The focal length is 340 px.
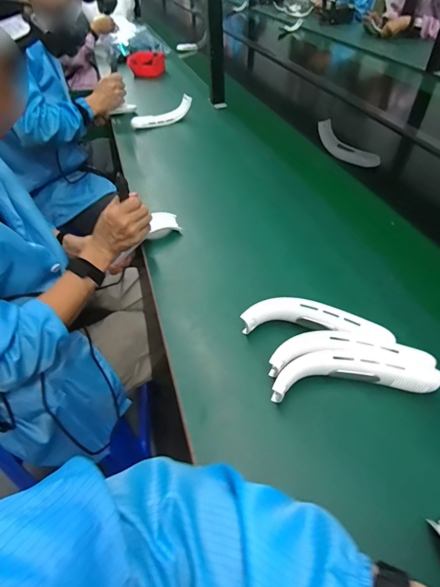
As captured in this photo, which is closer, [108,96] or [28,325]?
[28,325]

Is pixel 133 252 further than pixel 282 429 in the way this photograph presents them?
Yes

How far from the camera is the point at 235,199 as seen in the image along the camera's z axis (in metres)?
0.85

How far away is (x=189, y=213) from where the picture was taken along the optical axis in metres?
0.77

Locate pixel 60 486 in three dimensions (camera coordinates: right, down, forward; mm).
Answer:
(-100, 121, 216)

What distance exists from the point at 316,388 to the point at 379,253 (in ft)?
1.75

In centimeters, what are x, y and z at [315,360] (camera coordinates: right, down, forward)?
(11.8, 8.3, 42.3)

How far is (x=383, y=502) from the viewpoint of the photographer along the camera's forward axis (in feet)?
1.22

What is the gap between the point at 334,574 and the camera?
21.7 centimetres

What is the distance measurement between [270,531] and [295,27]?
2.67 meters

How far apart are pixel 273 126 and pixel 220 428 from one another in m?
0.96

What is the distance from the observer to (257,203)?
84.9 cm

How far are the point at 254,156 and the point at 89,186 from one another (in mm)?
607

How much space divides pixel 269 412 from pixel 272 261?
348 mm

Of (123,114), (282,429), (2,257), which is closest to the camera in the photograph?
(282,429)

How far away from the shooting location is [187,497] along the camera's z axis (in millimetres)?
247

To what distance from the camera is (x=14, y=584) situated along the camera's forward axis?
0.519 feet

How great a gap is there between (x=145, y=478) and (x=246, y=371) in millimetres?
223

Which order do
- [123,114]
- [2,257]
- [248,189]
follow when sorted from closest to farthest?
[2,257]
[248,189]
[123,114]

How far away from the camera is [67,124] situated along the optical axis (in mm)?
1033

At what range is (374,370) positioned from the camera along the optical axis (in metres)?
0.42

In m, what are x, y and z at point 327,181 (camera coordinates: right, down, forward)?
(0.293, -0.308, 0.939)

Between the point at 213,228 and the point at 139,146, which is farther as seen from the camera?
the point at 139,146
